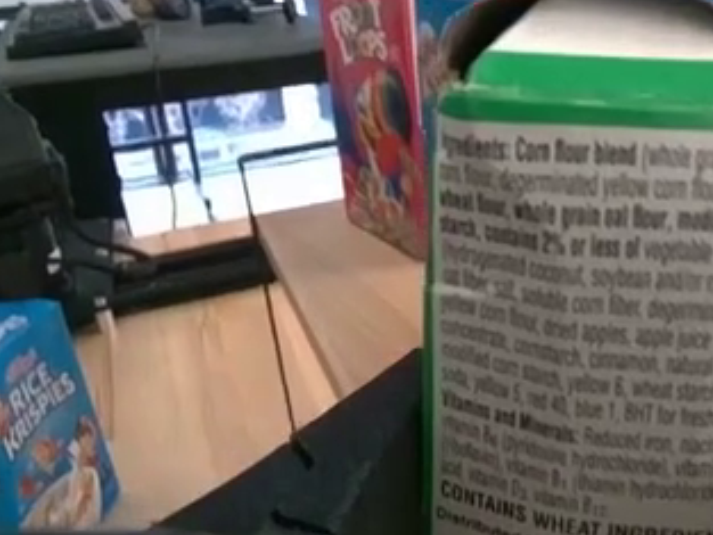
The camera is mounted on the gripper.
Of the spot at pixel (x=705, y=256) and the spot at pixel (x=322, y=274), the camera is farther from the spot at pixel (x=322, y=274).
Judging by eye, the spot at pixel (x=691, y=376) is 6.7 centimeters from the camera.
The camera sees the spot at pixel (x=472, y=190) at a depth of 7.1 centimeters.
The actual distance between the spot at pixel (x=566, y=524) and the spot at pixel (x=472, y=190) is close to 3.6 centimeters.
The depth of the spot at pixel (x=616, y=240) is 6.6 centimeters.
The range from the camera to the spot at pixel (x=707, y=385) is 6.7 centimeters.
The distance separating the spot at pixel (x=707, y=385) and the spot at pixel (x=691, y=376) is roughly 0.2 centimeters.
The distance from the camera to the spot at pixel (x=566, y=524) is 7.4 centimeters.
